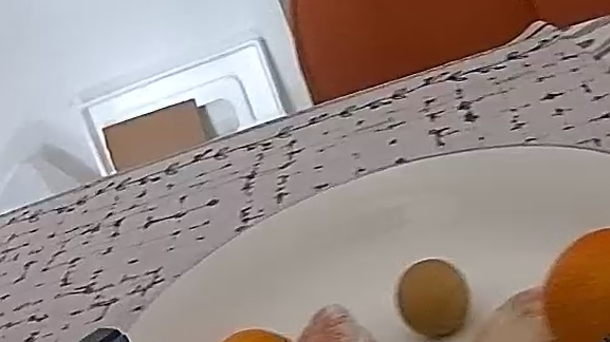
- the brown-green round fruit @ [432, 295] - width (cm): 2.5
